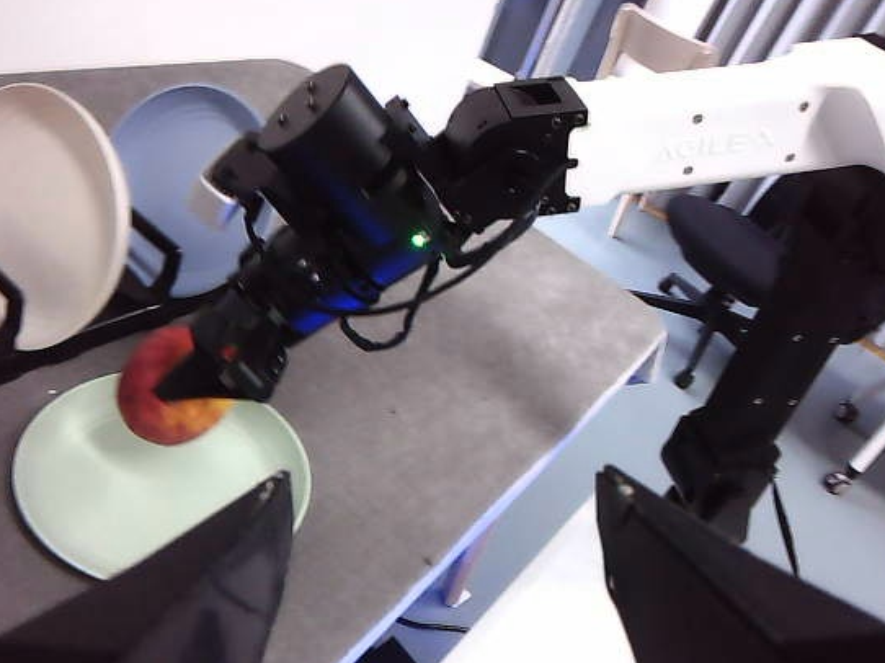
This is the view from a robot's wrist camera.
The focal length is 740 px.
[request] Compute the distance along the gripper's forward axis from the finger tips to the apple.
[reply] Roughly 33.0 cm.
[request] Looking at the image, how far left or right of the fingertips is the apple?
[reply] Left by 18.8 cm.
